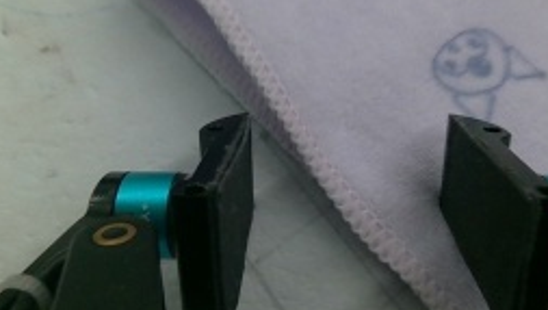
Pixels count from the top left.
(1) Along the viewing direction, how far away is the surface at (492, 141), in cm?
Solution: Approx. 8.1 cm
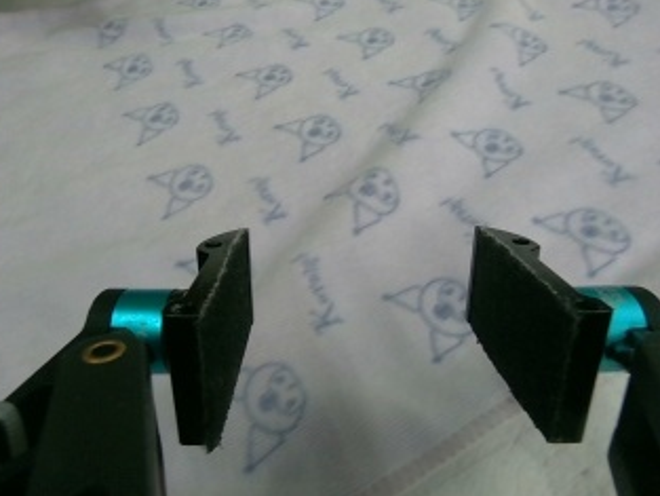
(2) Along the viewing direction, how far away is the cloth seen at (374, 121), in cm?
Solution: Approx. 21.4 cm
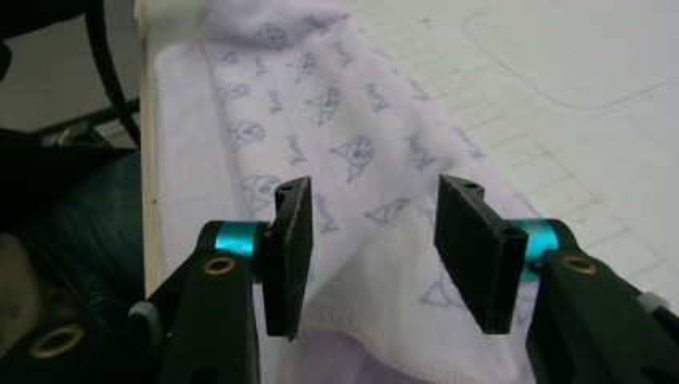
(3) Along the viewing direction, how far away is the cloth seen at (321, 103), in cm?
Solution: Approx. 25.3 cm
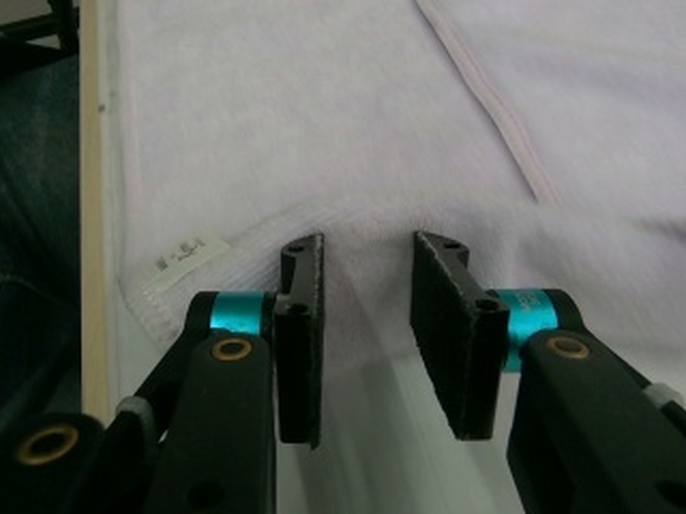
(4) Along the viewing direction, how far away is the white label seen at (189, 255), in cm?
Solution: Approx. 11.6 cm
